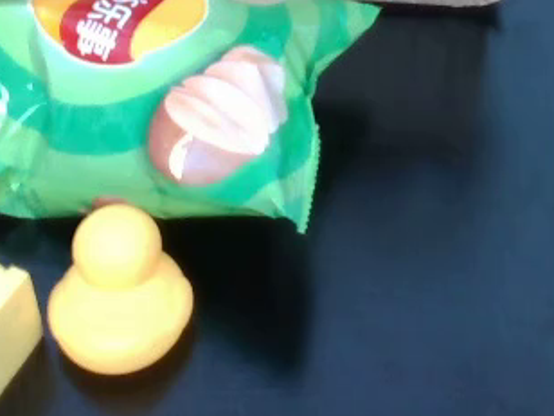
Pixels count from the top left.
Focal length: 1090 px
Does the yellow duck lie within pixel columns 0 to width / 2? Yes
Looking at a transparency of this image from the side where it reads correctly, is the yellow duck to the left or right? Left
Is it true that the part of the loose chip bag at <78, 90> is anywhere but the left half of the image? No
